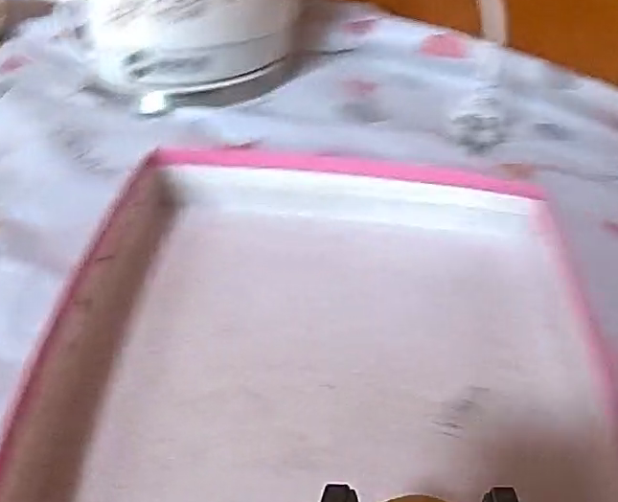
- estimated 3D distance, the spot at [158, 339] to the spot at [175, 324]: 0.010 m.
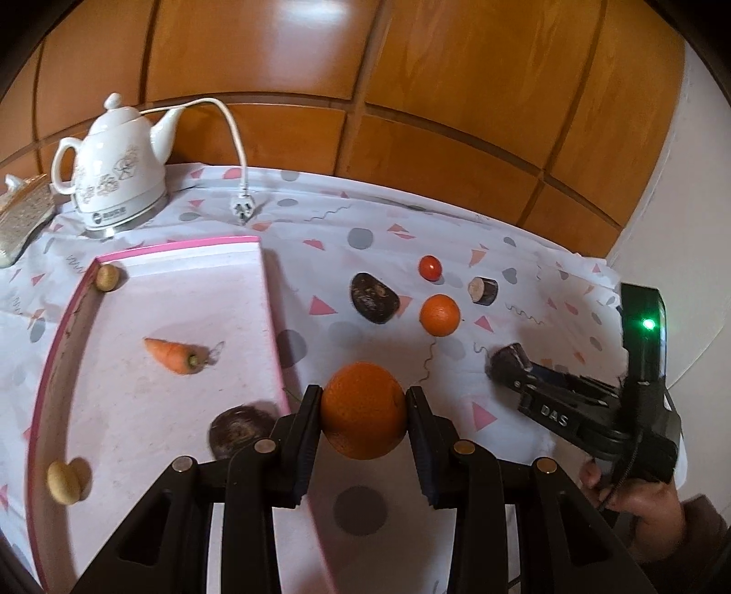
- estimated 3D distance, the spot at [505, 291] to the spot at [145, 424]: 0.426 m.
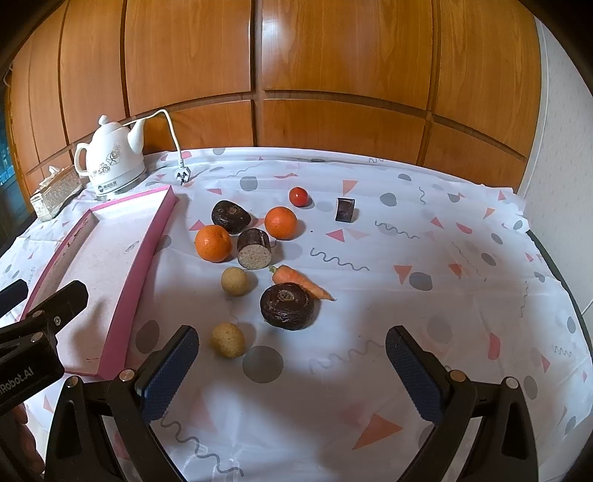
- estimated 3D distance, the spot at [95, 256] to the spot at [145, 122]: 0.427 m.
